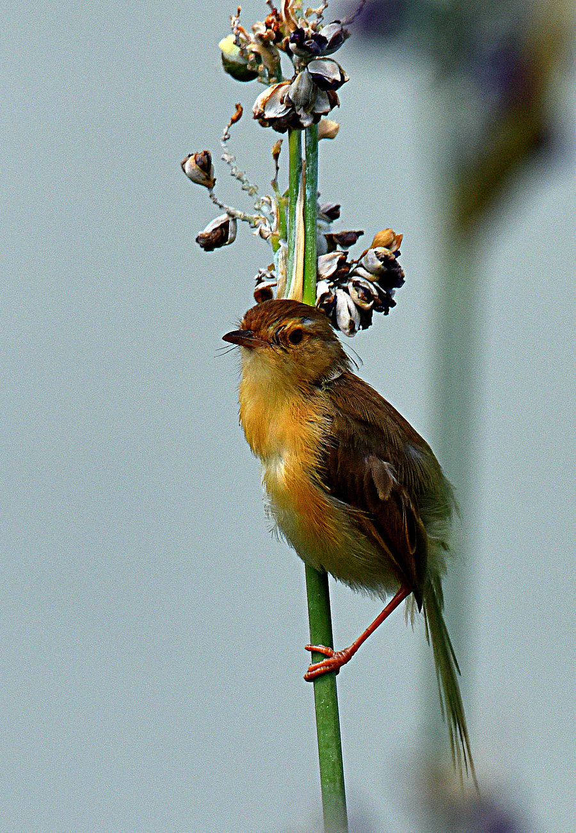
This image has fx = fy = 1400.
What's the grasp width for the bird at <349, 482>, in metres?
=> 0.038 m
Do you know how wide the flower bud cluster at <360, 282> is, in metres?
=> 0.018 m
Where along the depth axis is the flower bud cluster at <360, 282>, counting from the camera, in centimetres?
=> 28.7 cm
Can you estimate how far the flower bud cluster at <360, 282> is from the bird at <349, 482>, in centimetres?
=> 5.1 cm
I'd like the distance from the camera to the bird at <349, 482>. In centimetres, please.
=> 31.5 cm
